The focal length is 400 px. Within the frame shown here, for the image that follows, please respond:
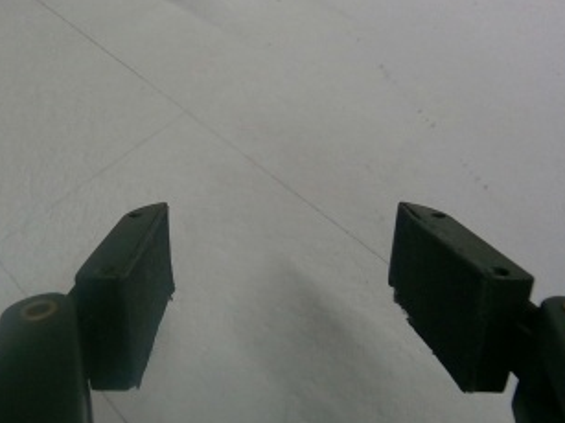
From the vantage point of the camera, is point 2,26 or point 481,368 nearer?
point 481,368

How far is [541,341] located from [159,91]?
167mm

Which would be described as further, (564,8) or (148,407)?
(564,8)

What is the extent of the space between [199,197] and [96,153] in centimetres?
4.8

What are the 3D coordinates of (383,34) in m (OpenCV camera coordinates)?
(0.053, -0.094, 0.216)

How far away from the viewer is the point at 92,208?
0.145 metres

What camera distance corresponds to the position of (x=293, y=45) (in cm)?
20.4

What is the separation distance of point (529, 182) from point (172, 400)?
161mm

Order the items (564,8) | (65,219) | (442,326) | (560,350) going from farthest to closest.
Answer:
1. (564,8)
2. (65,219)
3. (442,326)
4. (560,350)

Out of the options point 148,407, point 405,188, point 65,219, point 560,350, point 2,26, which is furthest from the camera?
point 2,26

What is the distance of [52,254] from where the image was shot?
134 mm

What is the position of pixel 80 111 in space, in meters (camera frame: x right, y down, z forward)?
(-0.089, -0.044, 0.168)

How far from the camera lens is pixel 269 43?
20.3cm

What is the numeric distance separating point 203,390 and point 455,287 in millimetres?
80

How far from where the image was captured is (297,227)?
151mm

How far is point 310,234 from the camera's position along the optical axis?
15.0cm

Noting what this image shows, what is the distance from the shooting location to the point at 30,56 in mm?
182

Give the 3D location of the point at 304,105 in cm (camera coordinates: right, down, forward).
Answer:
(1.0, -4.8, 18.3)

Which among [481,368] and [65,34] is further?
[65,34]

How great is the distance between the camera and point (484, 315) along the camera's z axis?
7.2cm

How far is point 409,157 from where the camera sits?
0.175m

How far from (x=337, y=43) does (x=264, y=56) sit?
0.040m

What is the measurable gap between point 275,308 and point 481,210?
9.2cm
